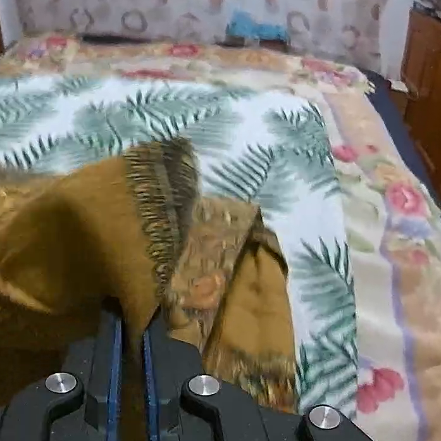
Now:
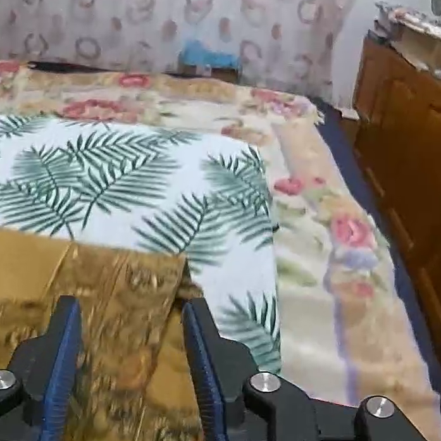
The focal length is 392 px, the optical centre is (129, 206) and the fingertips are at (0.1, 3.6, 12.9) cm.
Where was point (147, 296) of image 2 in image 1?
[220, 228]
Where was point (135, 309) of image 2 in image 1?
[207, 239]
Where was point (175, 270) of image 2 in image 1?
[248, 212]
